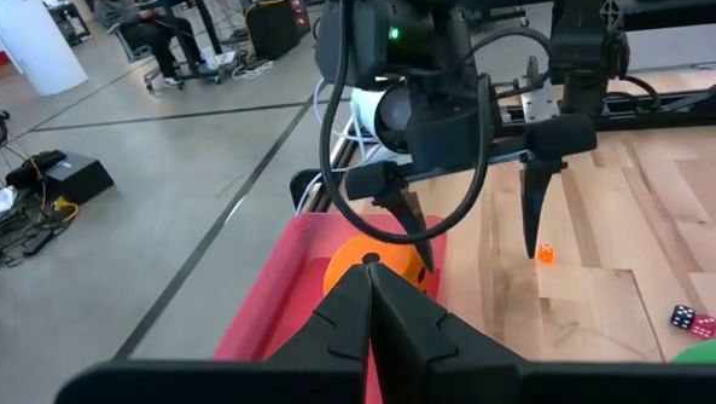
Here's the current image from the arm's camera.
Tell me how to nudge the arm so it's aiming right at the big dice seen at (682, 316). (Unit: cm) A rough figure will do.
29 centimetres right / 14 centimetres down

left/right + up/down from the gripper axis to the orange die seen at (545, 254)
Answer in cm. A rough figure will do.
22 centimetres right / 13 centimetres down

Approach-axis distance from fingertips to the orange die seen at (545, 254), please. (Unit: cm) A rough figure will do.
around 28 centimetres

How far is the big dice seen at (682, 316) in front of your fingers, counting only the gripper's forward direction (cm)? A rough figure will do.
around 18 centimetres

